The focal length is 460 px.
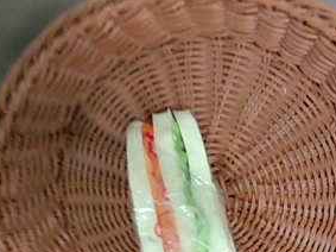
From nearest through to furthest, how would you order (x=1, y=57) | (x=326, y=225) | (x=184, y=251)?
1. (x=184, y=251)
2. (x=326, y=225)
3. (x=1, y=57)

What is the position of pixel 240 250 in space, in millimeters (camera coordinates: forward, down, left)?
(330, 91, -53)

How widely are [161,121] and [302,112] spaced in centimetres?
9.6

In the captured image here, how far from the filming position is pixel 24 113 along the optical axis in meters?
0.311

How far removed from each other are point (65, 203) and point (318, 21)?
221 millimetres

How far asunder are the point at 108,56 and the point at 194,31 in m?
0.060

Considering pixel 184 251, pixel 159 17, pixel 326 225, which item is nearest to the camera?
pixel 184 251

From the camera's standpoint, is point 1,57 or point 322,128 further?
point 1,57

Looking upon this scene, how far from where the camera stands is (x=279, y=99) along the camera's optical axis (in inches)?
12.24

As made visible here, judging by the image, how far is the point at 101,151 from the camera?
0.340 meters

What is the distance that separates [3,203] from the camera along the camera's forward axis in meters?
0.319

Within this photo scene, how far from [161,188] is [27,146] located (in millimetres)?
104

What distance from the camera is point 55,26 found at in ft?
0.937

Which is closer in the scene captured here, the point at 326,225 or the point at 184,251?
the point at 184,251

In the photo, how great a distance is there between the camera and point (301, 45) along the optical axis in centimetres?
28.5

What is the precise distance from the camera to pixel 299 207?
0.315m

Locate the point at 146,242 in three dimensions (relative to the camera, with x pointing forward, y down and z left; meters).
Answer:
(0.262, 0.065, 0.011)

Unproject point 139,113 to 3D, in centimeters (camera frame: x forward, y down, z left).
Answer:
(32.9, -0.9, 1.9)

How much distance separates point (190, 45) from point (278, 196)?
12.2 centimetres

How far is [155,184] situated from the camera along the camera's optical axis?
28.0 cm

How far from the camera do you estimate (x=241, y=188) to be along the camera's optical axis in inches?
12.68
